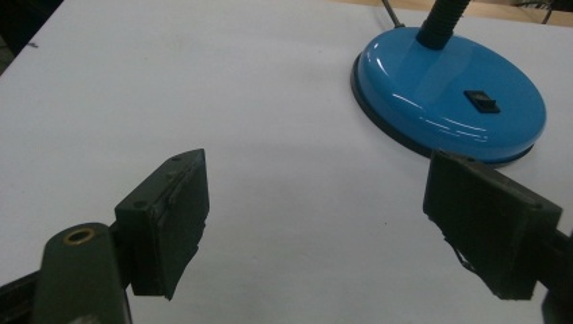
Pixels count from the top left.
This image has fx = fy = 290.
For the small black switch at pixel (484, 104) and point (104, 195), which is farther from the camera? small black switch at pixel (484, 104)
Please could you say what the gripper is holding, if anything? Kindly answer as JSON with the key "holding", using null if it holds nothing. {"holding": null}
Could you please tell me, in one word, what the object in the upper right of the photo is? Lamp
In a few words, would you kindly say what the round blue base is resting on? On a white surface
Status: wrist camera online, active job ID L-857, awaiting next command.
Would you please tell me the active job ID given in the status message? The active job ID is L-857.
